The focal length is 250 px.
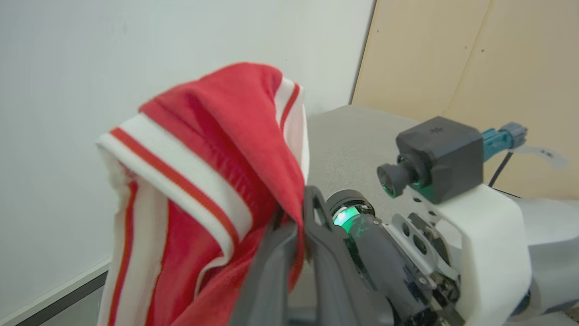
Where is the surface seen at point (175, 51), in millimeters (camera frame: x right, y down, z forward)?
(-269, -263, 597)

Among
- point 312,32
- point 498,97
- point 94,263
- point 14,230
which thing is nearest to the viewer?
point 14,230

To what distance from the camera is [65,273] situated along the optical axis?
53.3 cm

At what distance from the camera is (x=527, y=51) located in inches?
39.90

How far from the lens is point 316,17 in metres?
1.05

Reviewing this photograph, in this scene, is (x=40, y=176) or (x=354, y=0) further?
(x=354, y=0)

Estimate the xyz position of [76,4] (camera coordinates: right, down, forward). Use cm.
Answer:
(-36.1, -26.8, 41.7)

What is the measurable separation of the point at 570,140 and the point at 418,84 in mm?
716

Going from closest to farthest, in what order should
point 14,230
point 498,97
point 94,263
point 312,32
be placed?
point 14,230 < point 94,263 < point 312,32 < point 498,97

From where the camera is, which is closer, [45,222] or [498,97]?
[45,222]

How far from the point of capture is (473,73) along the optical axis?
1255mm

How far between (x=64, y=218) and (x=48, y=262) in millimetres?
99

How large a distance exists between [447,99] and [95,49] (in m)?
1.53

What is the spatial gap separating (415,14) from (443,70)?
0.36 meters

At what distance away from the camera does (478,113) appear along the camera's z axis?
130.6 cm

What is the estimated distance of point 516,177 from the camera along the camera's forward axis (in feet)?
4.42

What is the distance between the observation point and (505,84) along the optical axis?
3.729 ft

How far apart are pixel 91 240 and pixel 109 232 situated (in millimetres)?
40

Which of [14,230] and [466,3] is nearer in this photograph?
[14,230]

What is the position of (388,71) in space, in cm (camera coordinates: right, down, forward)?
(54.4, -50.4, 136.7)

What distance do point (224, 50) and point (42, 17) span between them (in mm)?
399

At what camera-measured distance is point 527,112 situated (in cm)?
110.7

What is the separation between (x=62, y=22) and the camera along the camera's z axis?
410 mm
